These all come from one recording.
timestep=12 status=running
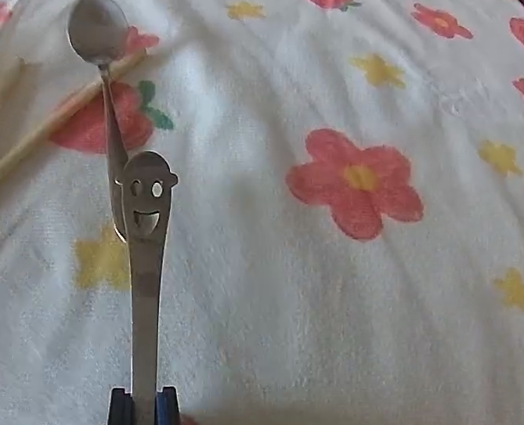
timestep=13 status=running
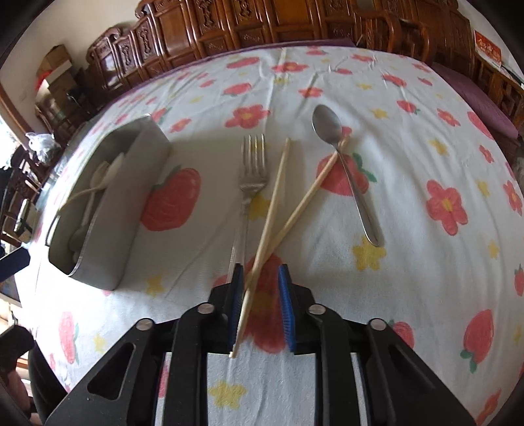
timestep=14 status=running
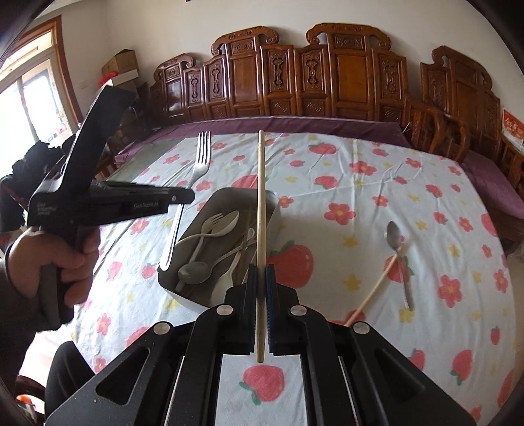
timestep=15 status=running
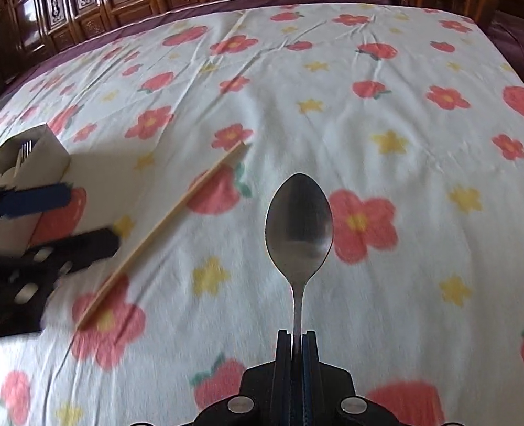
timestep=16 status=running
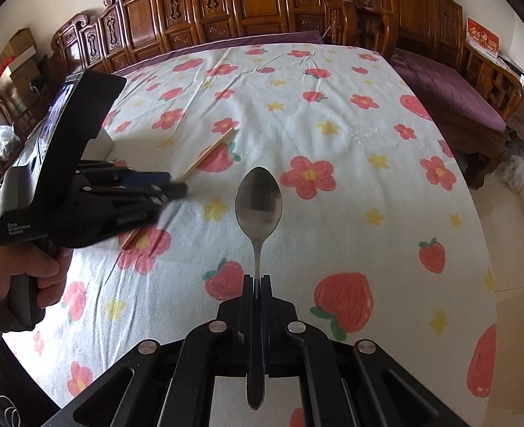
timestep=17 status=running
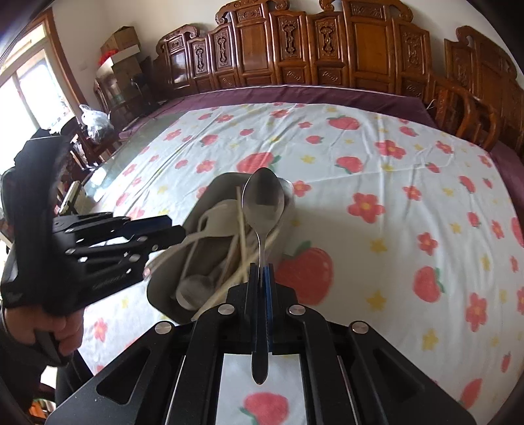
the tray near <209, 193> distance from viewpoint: 11 inches
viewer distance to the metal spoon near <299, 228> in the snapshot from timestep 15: 5 inches
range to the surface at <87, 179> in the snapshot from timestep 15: 12 inches
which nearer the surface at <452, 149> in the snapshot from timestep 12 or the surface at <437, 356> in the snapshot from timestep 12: The surface at <437, 356> in the snapshot from timestep 12
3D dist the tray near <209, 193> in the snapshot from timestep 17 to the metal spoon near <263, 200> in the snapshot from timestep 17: 6 inches
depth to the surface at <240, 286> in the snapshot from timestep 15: 8 inches
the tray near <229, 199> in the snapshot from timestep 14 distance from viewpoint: 14 inches
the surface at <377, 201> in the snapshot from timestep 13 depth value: 6 inches
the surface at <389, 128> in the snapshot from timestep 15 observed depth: 10 inches
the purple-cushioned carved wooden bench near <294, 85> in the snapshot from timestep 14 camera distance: 41 inches
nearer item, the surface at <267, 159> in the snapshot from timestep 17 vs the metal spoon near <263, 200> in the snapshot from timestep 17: The metal spoon near <263, 200> in the snapshot from timestep 17
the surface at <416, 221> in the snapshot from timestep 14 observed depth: 12 inches
